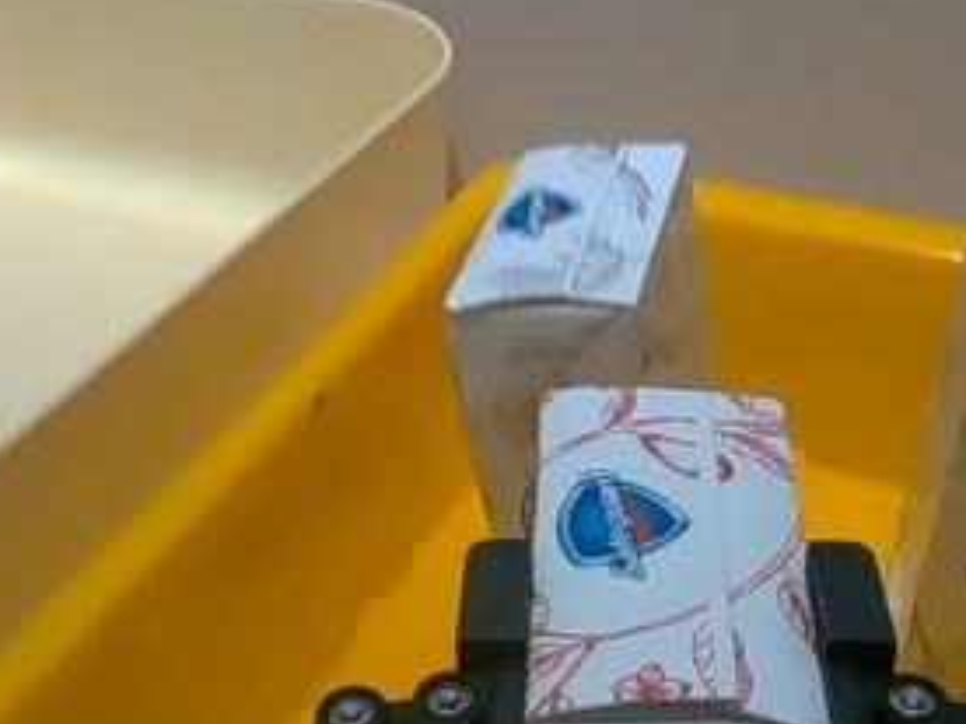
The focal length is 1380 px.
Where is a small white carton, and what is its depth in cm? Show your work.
Pixel: (677, 704)
Opposite edges: (531, 634), (818, 649)
Apparent span = sqrt((818 - 531)**2 + (649 - 634)**2) = 287 px
Real span ~ 3.3 cm
Distance = focal length * real span / apparent span = 1380 * 3.3 / 287 = 15.9 cm
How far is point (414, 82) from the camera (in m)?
0.406
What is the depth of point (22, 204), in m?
0.471
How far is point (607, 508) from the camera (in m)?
0.169
